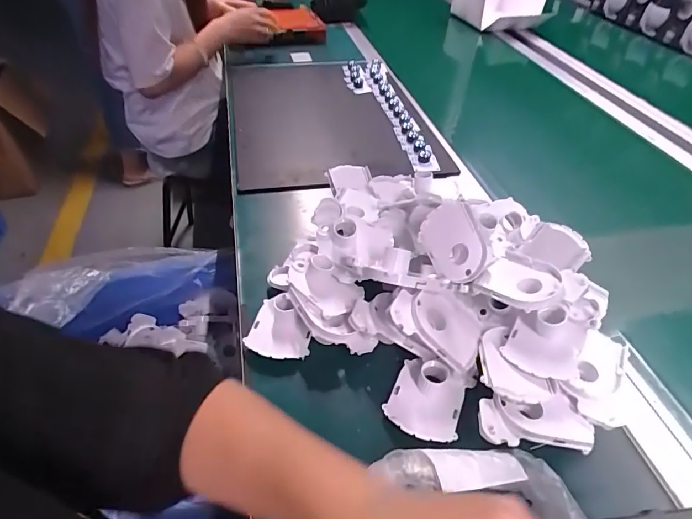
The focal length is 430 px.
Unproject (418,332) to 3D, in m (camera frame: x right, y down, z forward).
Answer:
(0.069, 0.069, 0.411)

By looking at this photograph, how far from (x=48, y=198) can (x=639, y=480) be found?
195.7 centimetres

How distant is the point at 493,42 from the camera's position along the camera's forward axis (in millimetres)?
1212

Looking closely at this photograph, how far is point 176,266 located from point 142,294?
0.236 feet

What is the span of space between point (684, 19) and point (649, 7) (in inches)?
4.90

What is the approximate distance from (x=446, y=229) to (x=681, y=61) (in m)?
1.149

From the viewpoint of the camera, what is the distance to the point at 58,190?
1.677 metres

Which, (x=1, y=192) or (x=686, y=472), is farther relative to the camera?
(x=1, y=192)

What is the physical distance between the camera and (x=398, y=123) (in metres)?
0.803

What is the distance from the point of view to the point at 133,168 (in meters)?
1.696

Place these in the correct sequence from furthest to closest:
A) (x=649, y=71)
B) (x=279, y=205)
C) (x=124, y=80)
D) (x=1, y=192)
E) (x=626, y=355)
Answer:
1. (x=1, y=192)
2. (x=649, y=71)
3. (x=124, y=80)
4. (x=279, y=205)
5. (x=626, y=355)

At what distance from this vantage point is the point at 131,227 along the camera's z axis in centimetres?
184.7

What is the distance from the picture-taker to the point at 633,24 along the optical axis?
121.2 centimetres

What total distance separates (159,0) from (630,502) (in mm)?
1014

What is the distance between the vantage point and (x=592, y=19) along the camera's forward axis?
133.5 centimetres

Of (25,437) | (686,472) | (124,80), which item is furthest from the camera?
(124,80)

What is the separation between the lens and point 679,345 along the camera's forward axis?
520 mm

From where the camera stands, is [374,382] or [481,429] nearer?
[481,429]

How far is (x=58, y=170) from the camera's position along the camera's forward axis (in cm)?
163.9

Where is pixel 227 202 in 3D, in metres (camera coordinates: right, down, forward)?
(-0.445, -0.213, 1.638)

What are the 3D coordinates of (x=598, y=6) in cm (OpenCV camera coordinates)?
(75.3, -75.5, 129.5)

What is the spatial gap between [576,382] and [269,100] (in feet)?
3.219

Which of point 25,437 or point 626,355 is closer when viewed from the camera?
point 25,437
